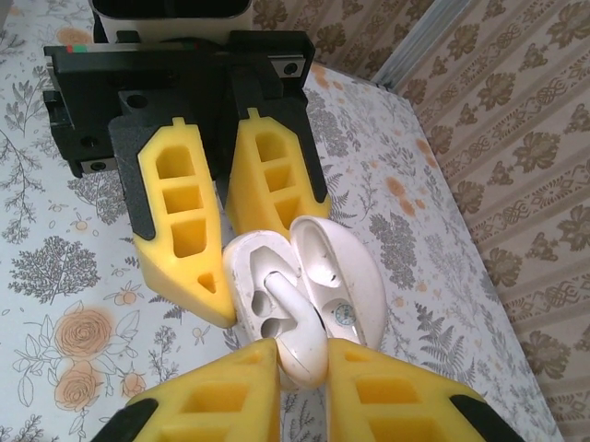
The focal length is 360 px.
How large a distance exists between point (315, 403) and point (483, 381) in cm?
26.4

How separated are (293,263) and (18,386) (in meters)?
0.26

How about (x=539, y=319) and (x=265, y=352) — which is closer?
(x=265, y=352)

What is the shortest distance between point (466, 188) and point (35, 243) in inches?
25.96

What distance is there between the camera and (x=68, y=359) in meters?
0.27

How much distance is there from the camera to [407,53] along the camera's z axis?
0.80 m

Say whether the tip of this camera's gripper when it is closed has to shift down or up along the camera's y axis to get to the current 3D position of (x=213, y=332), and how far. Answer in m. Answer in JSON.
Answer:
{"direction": "down", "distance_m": 0.069}

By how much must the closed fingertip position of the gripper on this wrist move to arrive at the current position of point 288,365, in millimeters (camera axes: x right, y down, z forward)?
(-3, -2, -9)

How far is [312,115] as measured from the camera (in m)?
0.60

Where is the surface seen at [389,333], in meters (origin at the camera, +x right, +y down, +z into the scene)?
(0.112, 0.138, 0.438)

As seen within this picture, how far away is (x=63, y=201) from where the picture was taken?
0.33 metres

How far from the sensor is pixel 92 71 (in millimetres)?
107

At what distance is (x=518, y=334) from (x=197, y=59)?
636 millimetres

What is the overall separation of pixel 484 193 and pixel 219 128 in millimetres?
619

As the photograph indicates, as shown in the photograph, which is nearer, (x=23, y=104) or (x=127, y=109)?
(x=127, y=109)

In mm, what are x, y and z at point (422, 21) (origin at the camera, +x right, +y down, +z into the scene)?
(261, -417, 746)

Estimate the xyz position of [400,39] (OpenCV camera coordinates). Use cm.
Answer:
(22.6, -39.9, 78.5)

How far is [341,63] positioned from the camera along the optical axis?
809 mm

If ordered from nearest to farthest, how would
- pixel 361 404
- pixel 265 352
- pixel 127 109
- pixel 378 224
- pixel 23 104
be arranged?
1. pixel 361 404
2. pixel 265 352
3. pixel 127 109
4. pixel 23 104
5. pixel 378 224

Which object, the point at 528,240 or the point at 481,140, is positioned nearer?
the point at 528,240

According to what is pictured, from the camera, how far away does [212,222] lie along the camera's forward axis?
110 millimetres

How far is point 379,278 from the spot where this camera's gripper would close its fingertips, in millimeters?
31

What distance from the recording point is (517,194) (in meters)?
0.59

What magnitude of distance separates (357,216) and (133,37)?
427mm

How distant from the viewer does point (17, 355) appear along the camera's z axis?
0.26 m

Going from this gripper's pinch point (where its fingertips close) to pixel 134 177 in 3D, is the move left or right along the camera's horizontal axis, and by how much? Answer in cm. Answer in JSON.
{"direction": "left", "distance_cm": 4.8}

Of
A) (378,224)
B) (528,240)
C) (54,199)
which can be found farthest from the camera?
(528,240)
